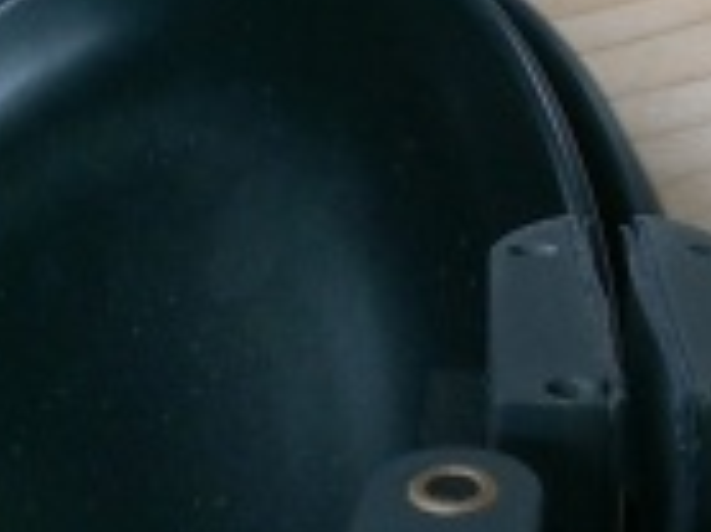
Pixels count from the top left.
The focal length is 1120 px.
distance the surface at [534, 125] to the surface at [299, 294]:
65 mm
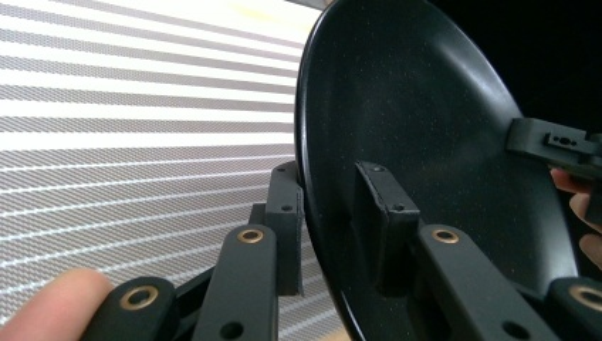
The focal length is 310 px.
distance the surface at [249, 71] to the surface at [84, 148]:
155 mm
